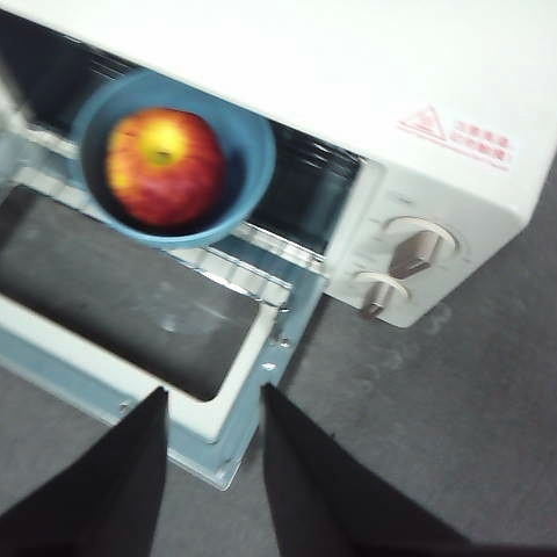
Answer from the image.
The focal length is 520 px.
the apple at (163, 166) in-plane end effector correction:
Left: 3 centimeters; up: 2 centimeters
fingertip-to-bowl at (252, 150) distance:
22 centimeters
